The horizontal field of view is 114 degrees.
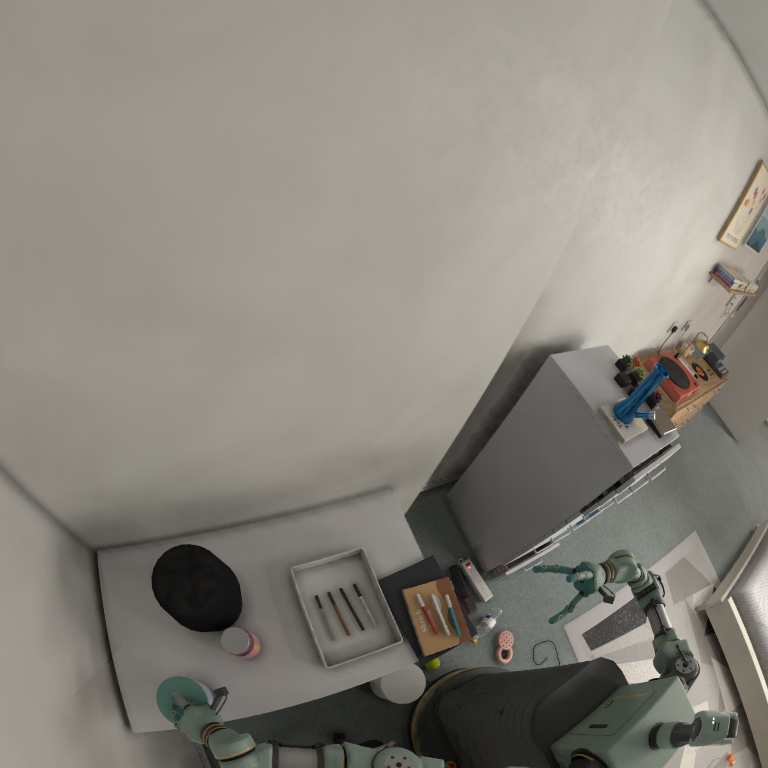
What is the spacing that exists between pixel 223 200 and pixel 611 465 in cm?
122.0

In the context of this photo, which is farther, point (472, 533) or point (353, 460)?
point (472, 533)

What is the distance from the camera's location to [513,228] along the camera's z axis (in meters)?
0.585

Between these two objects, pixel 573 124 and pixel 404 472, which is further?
pixel 404 472

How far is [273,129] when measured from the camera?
340 mm

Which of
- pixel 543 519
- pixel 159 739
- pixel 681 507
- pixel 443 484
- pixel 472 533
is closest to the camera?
pixel 159 739

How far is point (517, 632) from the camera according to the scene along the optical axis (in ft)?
5.170

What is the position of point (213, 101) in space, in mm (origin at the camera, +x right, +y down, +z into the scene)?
(-172, -285, 289)

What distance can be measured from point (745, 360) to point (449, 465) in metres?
3.852

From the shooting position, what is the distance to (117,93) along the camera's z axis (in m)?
0.234

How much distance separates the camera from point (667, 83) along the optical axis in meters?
0.596

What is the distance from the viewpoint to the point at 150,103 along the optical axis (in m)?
0.260

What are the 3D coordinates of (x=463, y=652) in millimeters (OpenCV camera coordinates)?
(372, 1258, 1478)

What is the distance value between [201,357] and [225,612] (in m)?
0.562

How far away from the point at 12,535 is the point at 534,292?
1.195 meters

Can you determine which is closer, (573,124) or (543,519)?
(573,124)

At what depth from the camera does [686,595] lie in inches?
70.60

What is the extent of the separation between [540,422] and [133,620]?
1.477 metres

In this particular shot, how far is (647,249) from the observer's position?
1.144 metres

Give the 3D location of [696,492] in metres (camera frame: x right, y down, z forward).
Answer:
(2.677, 0.930, 2.451)

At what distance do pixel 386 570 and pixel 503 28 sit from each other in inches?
48.91

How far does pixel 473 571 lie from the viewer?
1741 millimetres

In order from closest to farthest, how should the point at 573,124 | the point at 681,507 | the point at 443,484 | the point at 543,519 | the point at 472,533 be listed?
1. the point at 573,124
2. the point at 543,519
3. the point at 472,533
4. the point at 443,484
5. the point at 681,507
